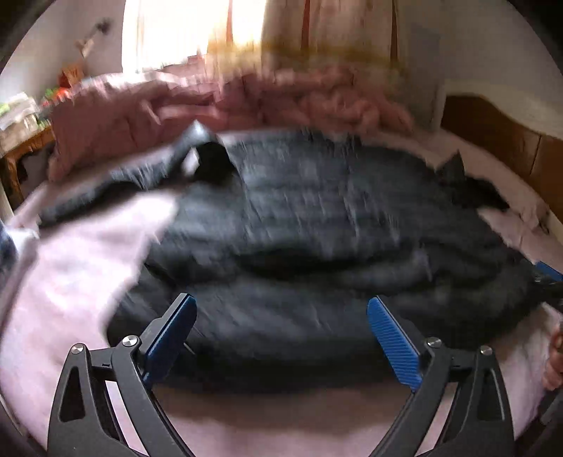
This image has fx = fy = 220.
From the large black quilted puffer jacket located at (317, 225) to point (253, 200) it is 9.4 centimeters.
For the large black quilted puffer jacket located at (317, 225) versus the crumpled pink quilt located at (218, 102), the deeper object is the crumpled pink quilt.
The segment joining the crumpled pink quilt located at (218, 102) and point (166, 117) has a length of 18.4 centimeters.
